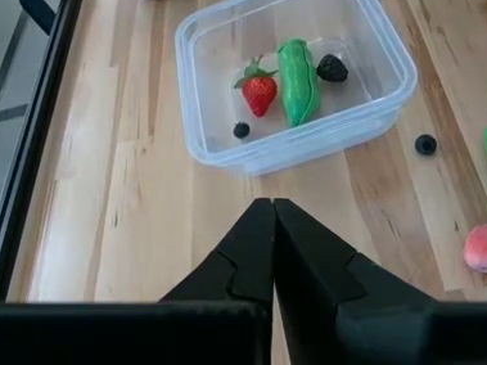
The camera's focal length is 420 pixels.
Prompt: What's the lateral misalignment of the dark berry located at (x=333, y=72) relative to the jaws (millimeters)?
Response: right by 69

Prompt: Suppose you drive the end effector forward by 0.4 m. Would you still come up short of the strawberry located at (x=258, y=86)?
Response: no

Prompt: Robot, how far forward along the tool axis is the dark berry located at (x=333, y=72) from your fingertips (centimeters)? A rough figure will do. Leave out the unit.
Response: 26

